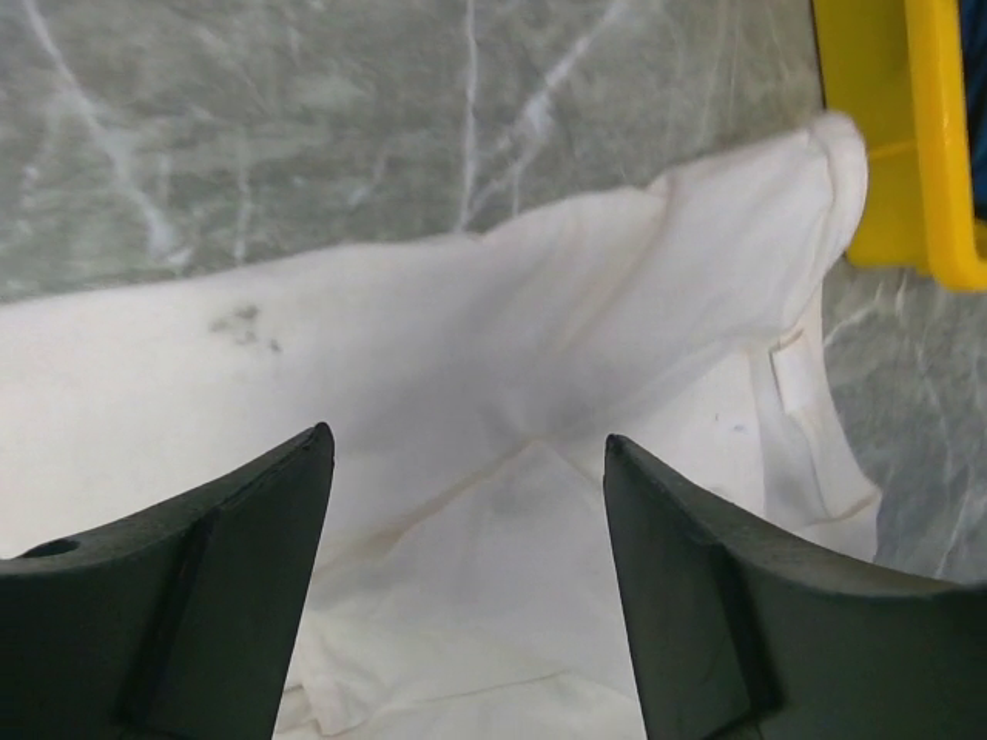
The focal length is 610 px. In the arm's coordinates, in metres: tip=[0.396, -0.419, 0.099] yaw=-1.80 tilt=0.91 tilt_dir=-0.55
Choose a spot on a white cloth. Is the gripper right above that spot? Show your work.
White cloth: pixel (471, 366)
Spot straight below the gripper: (395, 414)
Gap right in the picture ≈ 0.030 m
Gap up in the picture ≈ 0.018 m
Picture right, in the arm's axes = (cos(yaw), sin(yaw)) = (cos(-1.80), sin(-1.80)) = (-0.227, -0.974)
Picture up, in the arm's axes = (-sin(yaw), cos(yaw)) = (0.974, -0.227)
Move = gap right × picture right + gap up × picture up = 0.030 × (-0.227, -0.974) + 0.018 × (0.974, -0.227) = (0.011, -0.033) m
Target = tip + move = (0.396, -0.419) + (0.011, -0.033) = (0.407, -0.452) m
Distance to move = √(0.011² + (-0.033)²) = 0.035 m
Lined up (within 0.02 m)? 0.035 ≥ 0.02, so no
